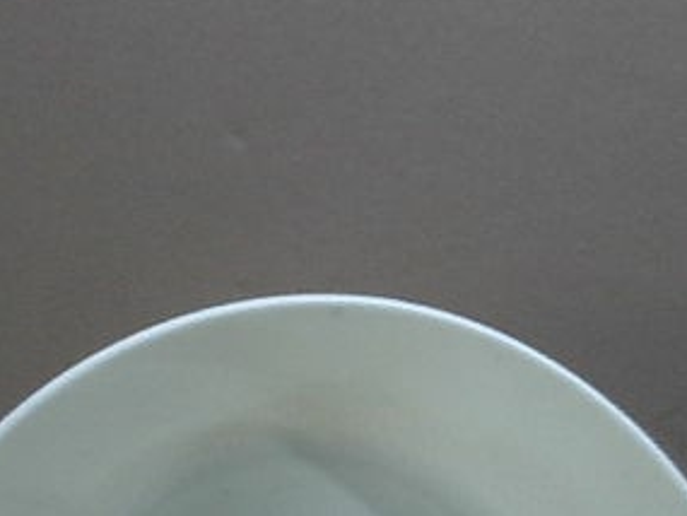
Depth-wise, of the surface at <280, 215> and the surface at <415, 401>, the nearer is the surface at <415, 401>.
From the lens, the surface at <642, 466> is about 16.3 cm away.
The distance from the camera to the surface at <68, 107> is 20.7 cm.
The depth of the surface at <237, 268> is 20.2 cm.
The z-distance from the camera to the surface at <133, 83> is 20.9 cm.
